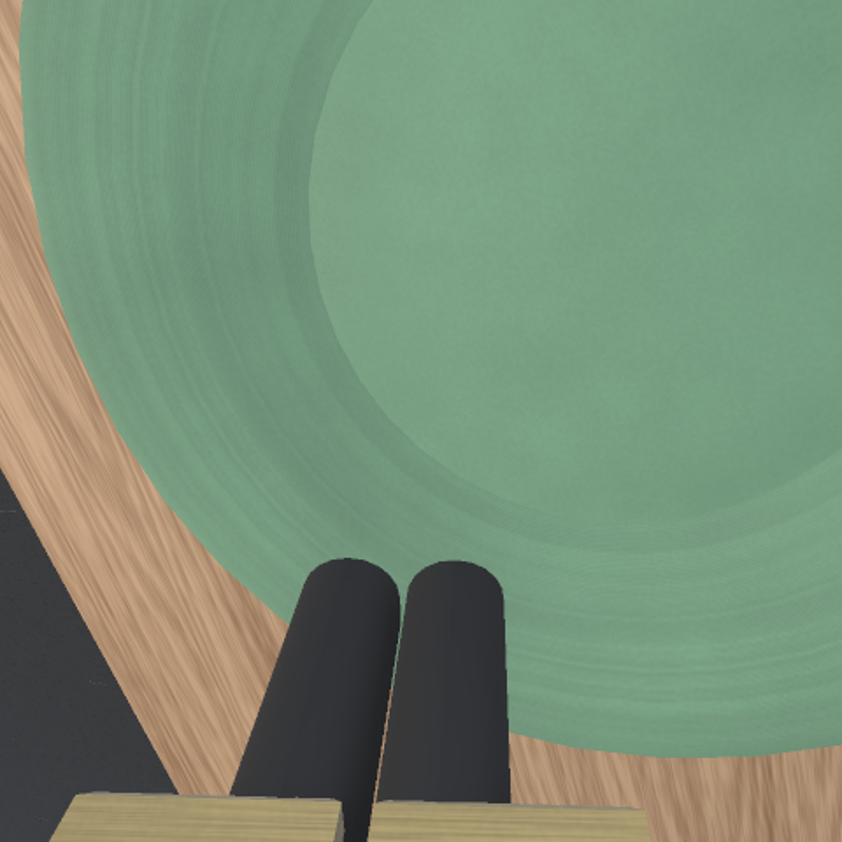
Aiming the end effector at the plate at column 660, row 327 requires, in the camera image, a move up.
The plate at column 660, row 327 is positioned to the gripper's right.
The fingertips would draw even with the plate at column 660, row 327 after a forward move of 4.5 centimetres.
Between point column 504, row 481 and point column 86, row 481, the closer to the fingers is point column 504, row 481.
